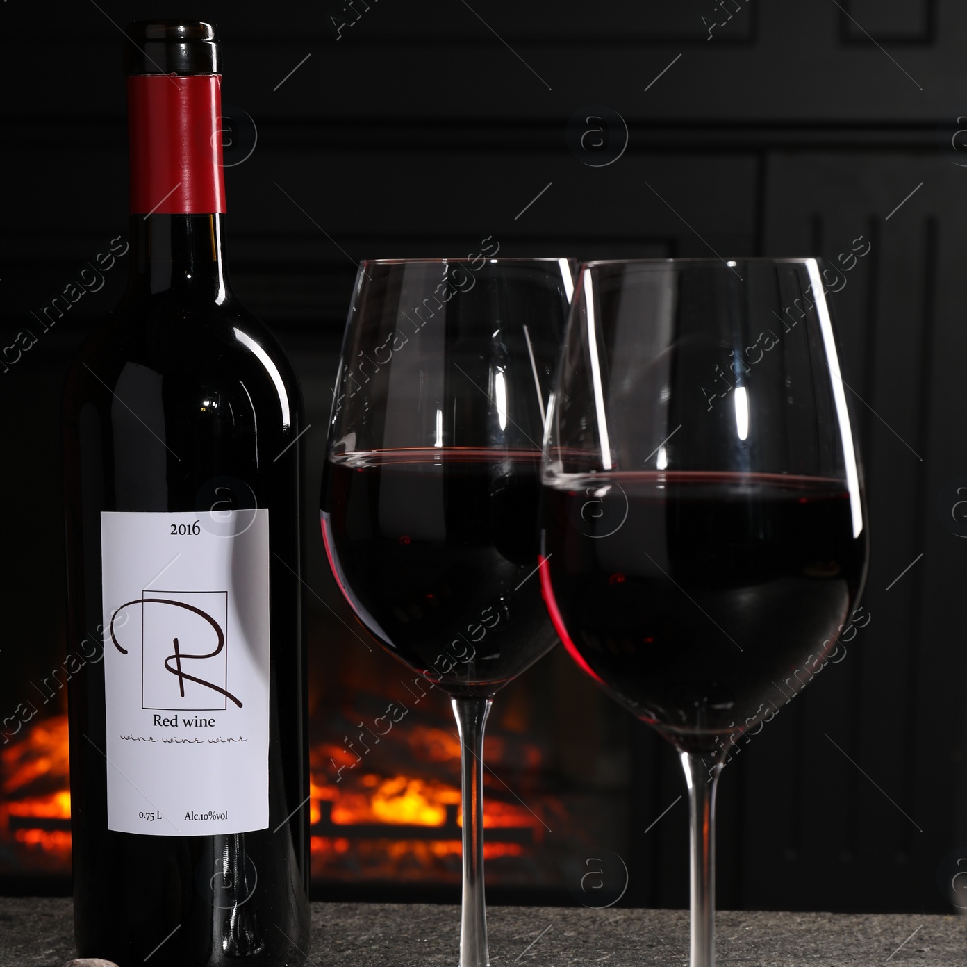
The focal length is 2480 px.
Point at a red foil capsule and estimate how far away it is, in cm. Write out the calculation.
Location: (176, 144)
Edges: (172, 73), (178, 212)
Size in pixels = sqrt((178 - 172)^2 + (212 - 73)^2) = 139 px
Real size: about 4.3 cm
Distance = focal length * real size / size in pixels = 2480 * 4.3 / 139 = 76.7 cm
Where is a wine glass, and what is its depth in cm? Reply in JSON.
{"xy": [701, 613], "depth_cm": 62.1}
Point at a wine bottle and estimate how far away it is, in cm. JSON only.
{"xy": [183, 581], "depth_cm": 73.7}
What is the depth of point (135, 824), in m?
0.754
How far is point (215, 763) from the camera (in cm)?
74.9
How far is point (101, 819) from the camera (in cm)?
76.4
